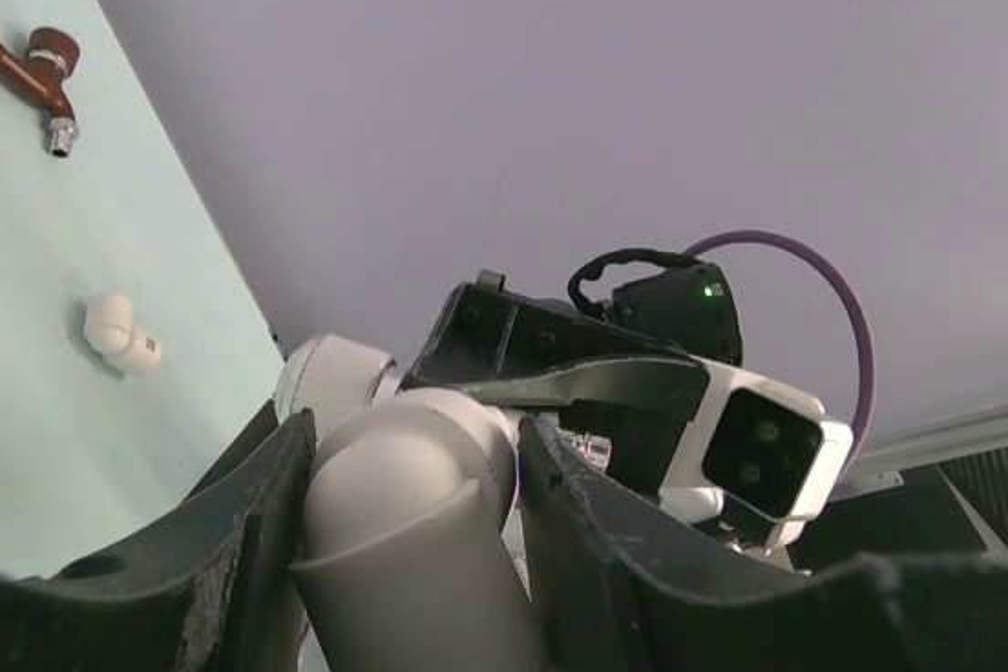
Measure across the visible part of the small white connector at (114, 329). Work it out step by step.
True size: about 6.9 cm
Edges: (93, 300), (146, 372)
Size in pixels = sqrt((146 - 93)^2 + (372 - 300)^2) = 89 px
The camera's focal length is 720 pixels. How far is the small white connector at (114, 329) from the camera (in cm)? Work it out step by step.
Depth = focal length * true size / size in pixels = 720 * 6.9 / 89 = 55.8 cm
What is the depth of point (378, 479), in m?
0.123
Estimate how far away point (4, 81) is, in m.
0.555
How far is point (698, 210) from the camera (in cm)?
75.4
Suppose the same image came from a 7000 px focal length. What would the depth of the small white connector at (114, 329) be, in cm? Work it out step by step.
Depth = focal length * true size / size in pixels = 7000 * 6.9 / 89 = 542.7 cm
